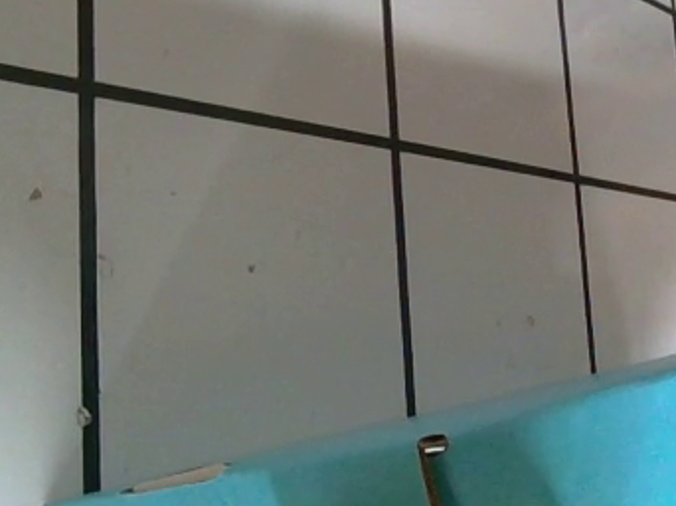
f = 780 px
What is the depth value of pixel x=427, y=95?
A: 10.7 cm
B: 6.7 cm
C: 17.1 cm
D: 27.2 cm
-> D: 27.2 cm
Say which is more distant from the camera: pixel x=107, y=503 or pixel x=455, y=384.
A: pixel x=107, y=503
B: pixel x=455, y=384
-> B: pixel x=455, y=384
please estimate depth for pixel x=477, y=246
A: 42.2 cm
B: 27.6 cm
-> B: 27.6 cm
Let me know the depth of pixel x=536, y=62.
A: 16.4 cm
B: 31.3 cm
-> B: 31.3 cm
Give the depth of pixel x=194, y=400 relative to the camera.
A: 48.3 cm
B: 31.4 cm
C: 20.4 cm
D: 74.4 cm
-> C: 20.4 cm
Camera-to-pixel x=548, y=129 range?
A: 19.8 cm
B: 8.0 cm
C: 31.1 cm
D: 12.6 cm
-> C: 31.1 cm
